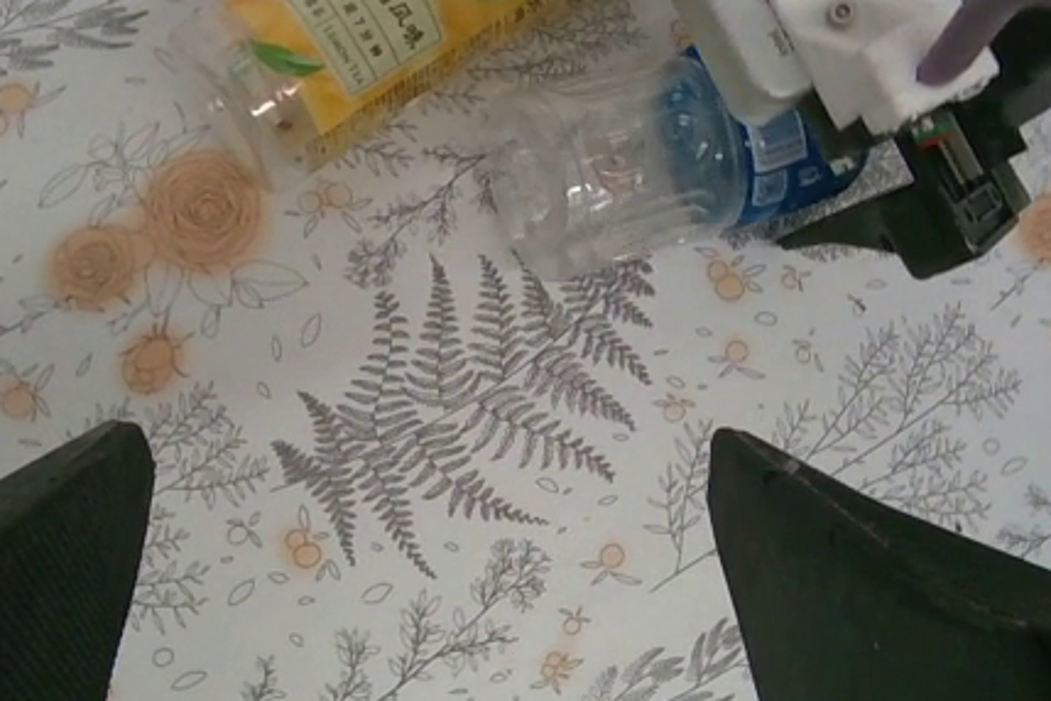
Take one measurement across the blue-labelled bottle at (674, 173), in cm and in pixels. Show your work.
Real size ≈ 6.9 cm
Opposite edges: (645, 68), (693, 238)
Size in the image = √((693 - 645)² + (238 - 68)²) = 177 px
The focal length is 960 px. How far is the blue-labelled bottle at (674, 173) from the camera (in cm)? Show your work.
Distance = focal length · real size / size in the image = 960 · 6.9 / 177 = 37.4 cm
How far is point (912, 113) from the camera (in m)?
0.20
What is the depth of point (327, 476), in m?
0.33
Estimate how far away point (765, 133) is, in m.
0.31
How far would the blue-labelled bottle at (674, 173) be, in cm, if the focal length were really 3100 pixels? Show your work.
Distance = focal length · real size / size in the image = 3100 · 6.9 / 177 = 120.8 cm
